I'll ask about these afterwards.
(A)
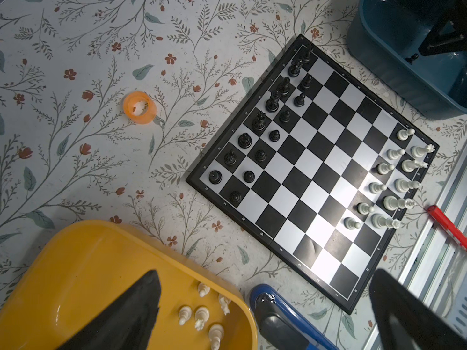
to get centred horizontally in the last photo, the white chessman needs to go left.
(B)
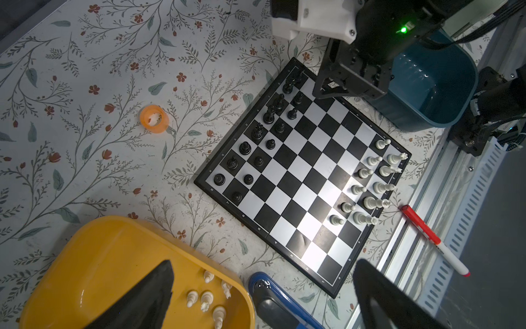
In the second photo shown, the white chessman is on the right.
